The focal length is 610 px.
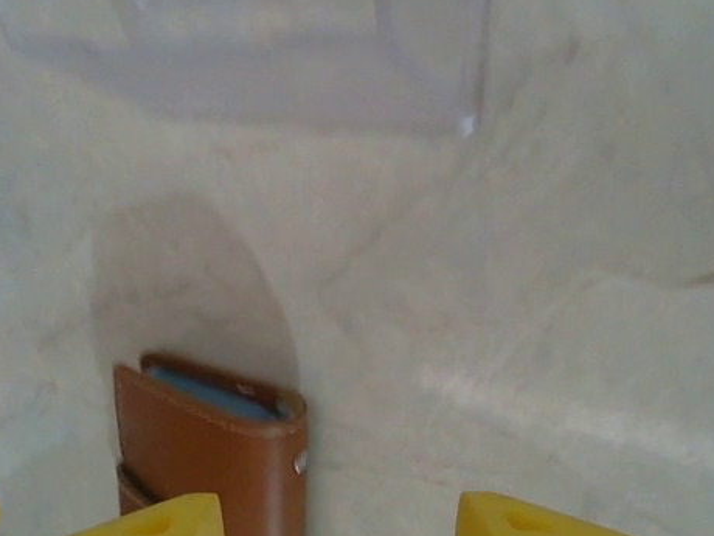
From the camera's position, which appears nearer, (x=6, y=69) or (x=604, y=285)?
(x=604, y=285)

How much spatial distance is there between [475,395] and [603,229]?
53mm

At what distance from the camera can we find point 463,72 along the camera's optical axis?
0.460 feet

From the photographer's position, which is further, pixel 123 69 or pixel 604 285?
pixel 123 69

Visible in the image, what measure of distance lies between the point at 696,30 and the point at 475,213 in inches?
2.18

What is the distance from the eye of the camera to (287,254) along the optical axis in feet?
0.58

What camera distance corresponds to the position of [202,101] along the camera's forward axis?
17.8 centimetres

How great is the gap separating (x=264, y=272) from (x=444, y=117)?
0.234ft

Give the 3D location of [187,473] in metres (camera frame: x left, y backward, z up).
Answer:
(0.054, -0.187, -0.065)

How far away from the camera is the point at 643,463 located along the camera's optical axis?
0.14 metres

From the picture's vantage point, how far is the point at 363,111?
0.15 m

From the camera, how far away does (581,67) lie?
12.9 cm

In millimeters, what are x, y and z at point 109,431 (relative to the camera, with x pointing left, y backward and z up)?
(102, -244, -67)

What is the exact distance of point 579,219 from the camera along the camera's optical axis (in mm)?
136

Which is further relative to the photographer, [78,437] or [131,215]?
[78,437]

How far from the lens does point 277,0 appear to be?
158 mm

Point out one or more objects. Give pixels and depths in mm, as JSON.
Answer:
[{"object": "card holder", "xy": [235, 496], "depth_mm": 175}]

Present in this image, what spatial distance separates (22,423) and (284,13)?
0.23 m
